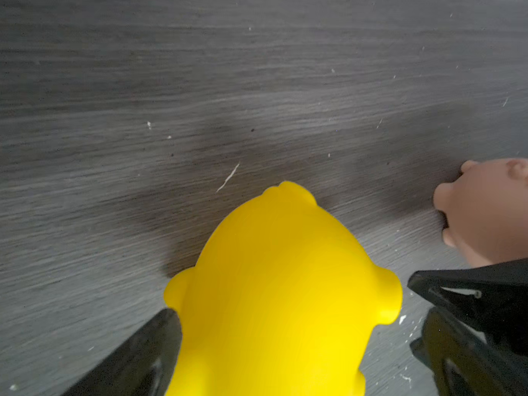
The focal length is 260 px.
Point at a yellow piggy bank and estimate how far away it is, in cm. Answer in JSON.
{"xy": [281, 300], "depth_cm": 10.1}
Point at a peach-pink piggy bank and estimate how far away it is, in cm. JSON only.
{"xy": [511, 206], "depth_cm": 21.6}
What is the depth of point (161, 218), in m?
0.165
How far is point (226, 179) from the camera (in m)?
0.180
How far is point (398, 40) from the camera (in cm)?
23.1
